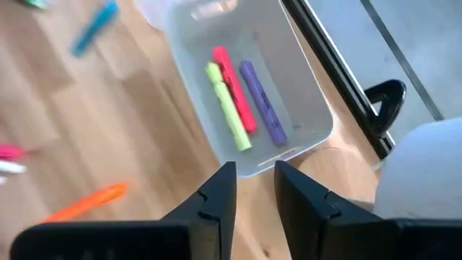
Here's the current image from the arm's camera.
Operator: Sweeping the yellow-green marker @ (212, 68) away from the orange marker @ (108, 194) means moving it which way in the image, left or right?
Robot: right
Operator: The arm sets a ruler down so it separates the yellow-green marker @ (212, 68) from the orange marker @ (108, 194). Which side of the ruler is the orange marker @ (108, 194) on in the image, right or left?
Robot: left
